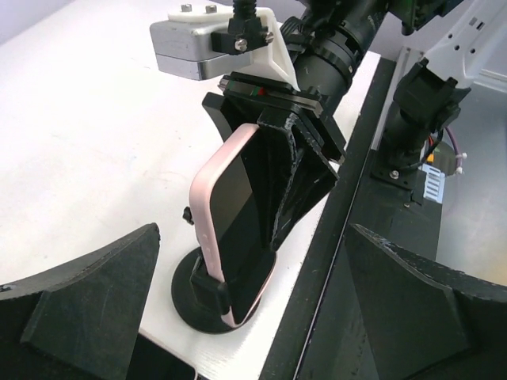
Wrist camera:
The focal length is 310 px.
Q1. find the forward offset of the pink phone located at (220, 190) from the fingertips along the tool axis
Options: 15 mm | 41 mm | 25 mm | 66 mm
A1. 25 mm

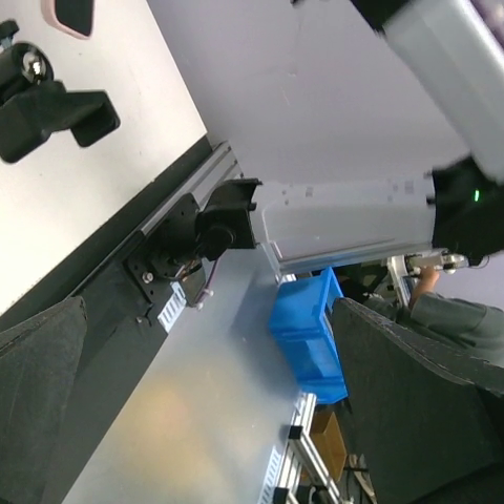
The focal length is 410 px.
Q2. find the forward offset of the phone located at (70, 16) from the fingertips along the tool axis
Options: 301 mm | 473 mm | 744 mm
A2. 301 mm

